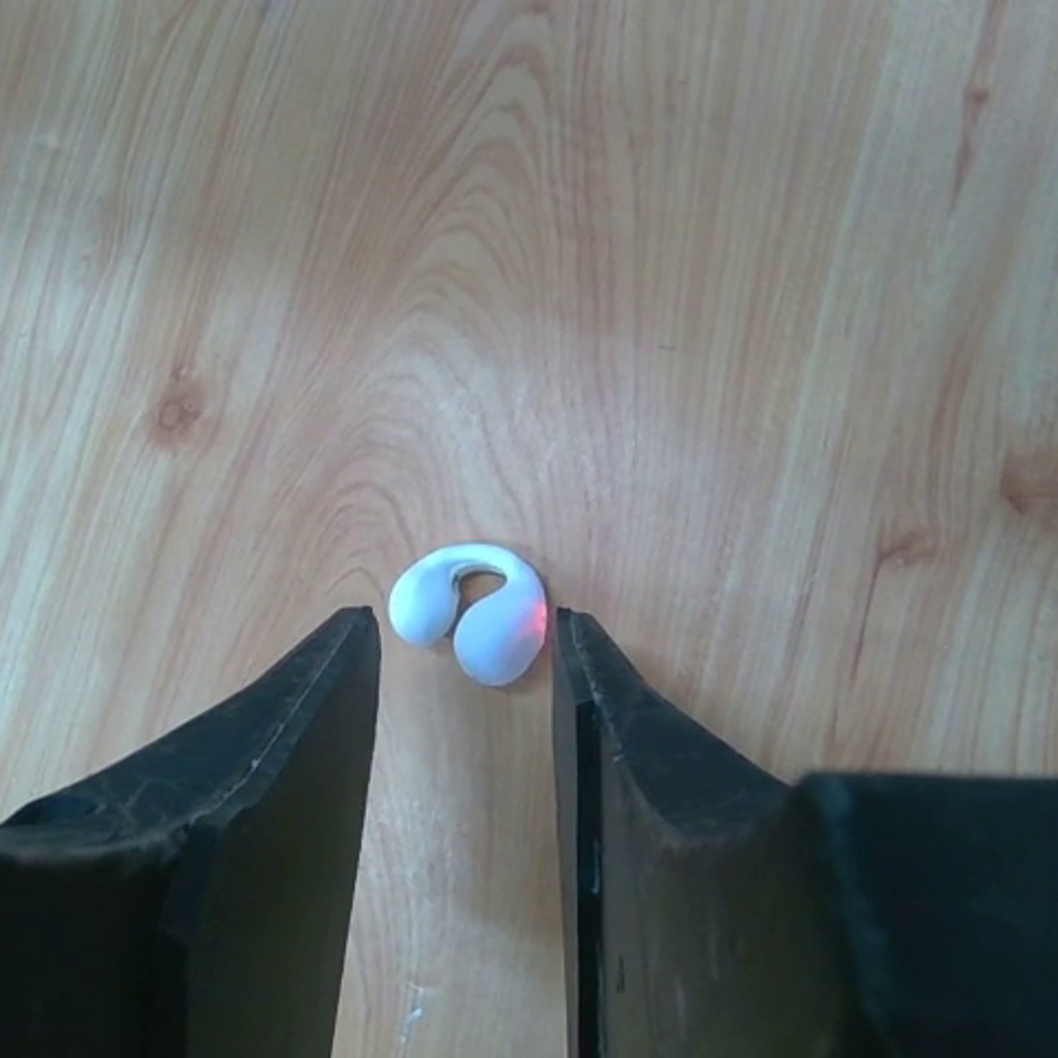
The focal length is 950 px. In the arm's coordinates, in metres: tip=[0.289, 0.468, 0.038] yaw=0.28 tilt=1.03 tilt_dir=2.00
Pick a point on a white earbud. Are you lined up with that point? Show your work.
White earbud: at (503, 622)
Spot straight below the gripper: (477, 638)
Gap right in the image ≈ 0.004 m
Gap up in the image ≈ 0.003 m
Image right, in the arm's axes = (cos(yaw), sin(yaw)) = (cos(0.28), sin(0.28)) = (0.961, 0.276)
Image up, in the arm's axes = (-sin(yaw), cos(yaw)) = (-0.276, 0.961)
Move = gap right * image right + gap up * image up = 0.004 * (0.961, 0.276) + 0.003 * (-0.276, 0.961) = (0.003, 0.004) m
Target = tip + move = (0.289, 0.468) + (0.003, 0.004) = (0.292, 0.472) m
Length of the move = sqrt(0.003^2 + 0.004^2) = 0.005 m
Lined up (within 0.02 m)? 0.005 < 0.02, so yes
